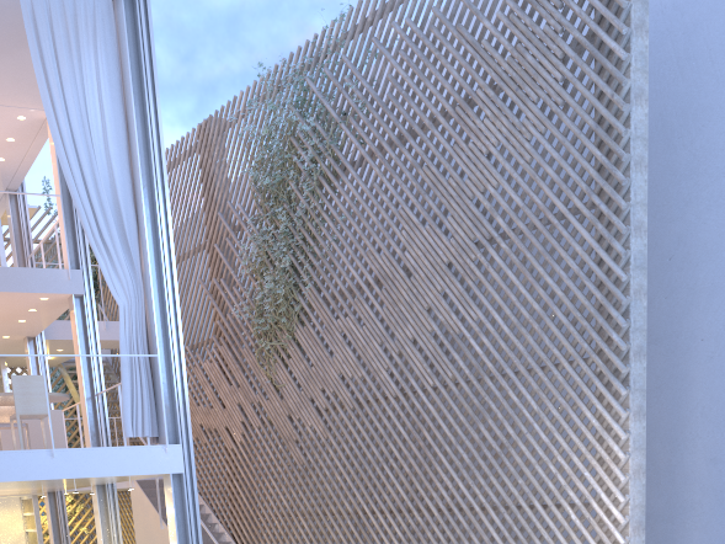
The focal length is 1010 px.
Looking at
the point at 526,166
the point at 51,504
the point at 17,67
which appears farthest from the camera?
the point at 51,504

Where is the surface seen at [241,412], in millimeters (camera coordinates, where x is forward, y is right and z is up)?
(9146, -1044, -1120)

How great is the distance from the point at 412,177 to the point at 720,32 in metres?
1.87

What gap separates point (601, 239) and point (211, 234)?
4560 mm

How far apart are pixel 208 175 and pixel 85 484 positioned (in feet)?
11.1

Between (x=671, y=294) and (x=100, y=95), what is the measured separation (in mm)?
3505

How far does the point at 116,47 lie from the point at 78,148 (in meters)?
0.59

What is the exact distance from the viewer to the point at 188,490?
610cm

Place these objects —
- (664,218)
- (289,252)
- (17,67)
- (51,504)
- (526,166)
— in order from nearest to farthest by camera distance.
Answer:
(526,166)
(664,218)
(17,67)
(289,252)
(51,504)

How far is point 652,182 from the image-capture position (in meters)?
7.10

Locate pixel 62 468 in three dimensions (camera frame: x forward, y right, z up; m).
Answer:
(5.79, -1.69, -1.01)

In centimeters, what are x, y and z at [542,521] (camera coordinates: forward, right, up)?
(609, 108, -137)

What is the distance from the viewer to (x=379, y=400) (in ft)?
24.8

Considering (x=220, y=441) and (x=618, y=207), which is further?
(x=220, y=441)

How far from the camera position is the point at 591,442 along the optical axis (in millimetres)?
5770

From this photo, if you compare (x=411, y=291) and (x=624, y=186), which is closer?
(x=624, y=186)

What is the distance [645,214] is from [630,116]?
1.50ft

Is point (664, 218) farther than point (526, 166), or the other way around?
point (664, 218)

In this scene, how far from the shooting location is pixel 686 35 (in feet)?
23.0

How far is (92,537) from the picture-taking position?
481 inches

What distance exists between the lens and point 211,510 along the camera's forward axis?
31.5 ft

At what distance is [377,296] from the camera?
302 inches

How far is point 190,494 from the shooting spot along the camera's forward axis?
610 cm
